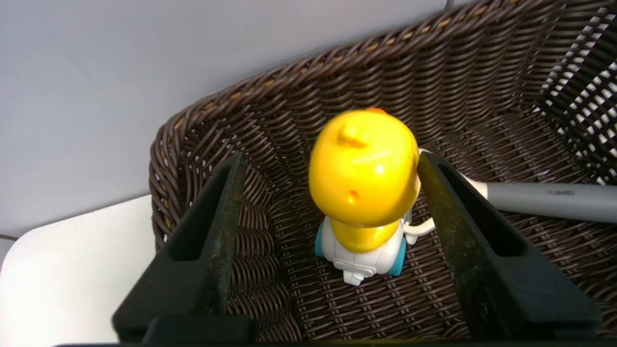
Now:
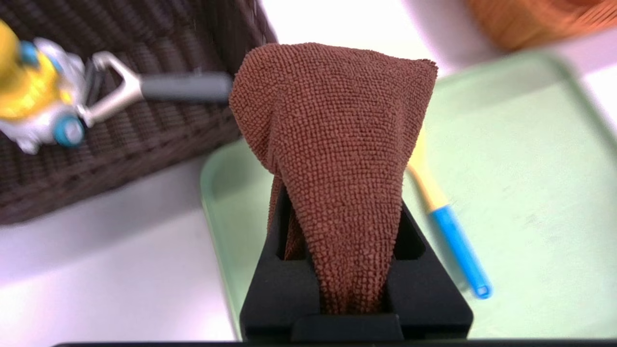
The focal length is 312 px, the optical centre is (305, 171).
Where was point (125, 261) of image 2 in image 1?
out of view
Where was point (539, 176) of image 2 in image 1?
out of view
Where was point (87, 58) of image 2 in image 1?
hidden
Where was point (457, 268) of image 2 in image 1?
out of view
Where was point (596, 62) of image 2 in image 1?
out of view
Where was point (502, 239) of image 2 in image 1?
out of view
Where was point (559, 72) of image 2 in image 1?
out of view
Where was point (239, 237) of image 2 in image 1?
out of view
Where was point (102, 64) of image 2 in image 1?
hidden
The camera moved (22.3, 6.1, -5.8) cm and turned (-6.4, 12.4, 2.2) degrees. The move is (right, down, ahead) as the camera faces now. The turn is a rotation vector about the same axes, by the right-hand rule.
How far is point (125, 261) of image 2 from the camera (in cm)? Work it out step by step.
In image 1: out of view, so can't triangulate
Depth by eye: about 26.8 cm
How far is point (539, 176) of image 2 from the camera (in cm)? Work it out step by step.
In image 1: out of view, so can't triangulate
Depth by eye: about 29.5 cm
